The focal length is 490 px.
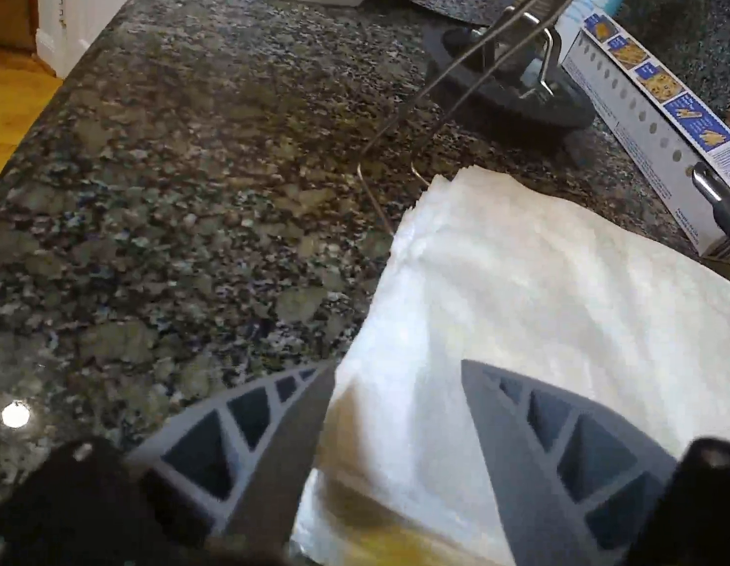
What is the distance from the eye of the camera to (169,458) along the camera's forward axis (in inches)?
3.21

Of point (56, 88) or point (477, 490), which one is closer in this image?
point (477, 490)

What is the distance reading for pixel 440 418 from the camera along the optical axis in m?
0.124

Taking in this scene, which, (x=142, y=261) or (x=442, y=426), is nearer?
(x=442, y=426)

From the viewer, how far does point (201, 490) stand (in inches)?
2.95

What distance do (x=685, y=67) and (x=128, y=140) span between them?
639 millimetres

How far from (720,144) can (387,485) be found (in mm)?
353

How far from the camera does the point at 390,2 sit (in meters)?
0.498

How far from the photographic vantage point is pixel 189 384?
167 mm

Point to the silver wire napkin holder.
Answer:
[502,71]

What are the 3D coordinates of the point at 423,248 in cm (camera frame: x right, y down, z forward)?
(2.0, -1.2, 17.2)

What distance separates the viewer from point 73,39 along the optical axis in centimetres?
149.9

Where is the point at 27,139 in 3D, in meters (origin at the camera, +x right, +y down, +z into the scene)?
(-0.168, -0.068, 0.222)

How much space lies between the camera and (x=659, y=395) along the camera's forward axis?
0.157 m

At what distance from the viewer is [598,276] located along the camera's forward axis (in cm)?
18.7

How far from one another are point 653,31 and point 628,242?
0.571 m

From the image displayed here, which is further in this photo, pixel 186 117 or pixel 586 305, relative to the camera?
pixel 186 117

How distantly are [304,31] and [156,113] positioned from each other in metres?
0.182
